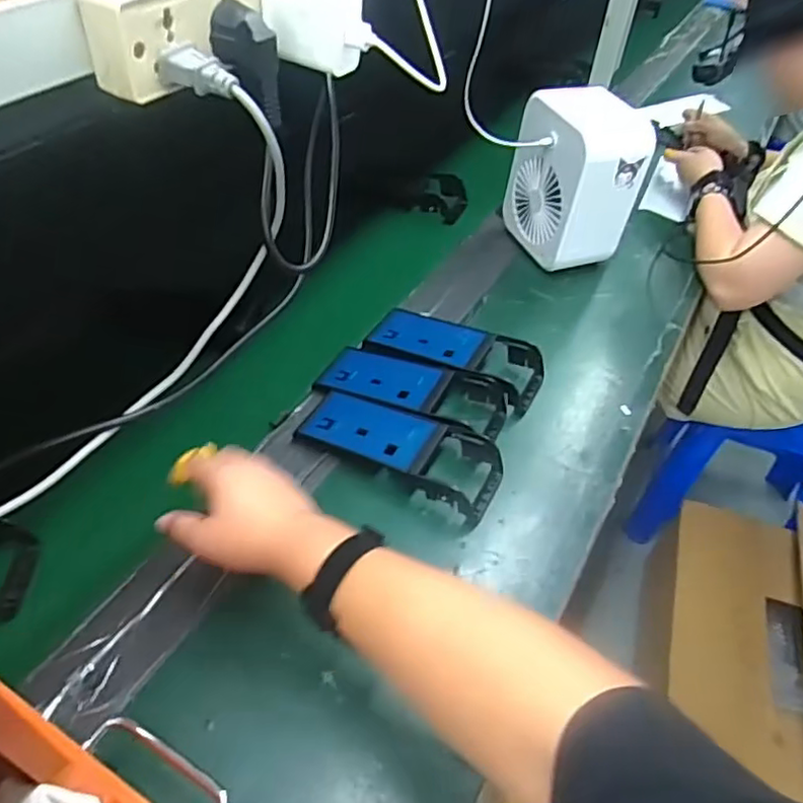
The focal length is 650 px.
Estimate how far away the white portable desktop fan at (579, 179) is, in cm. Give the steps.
Edge pixels: (579, 87), (579, 266)
Physical size: about 25.9 cm
Size in the image = 266 - 87 = 179 px
Depth = focal length * physical size / size in the image = 650 * 25.9 / 179 = 94.1 cm
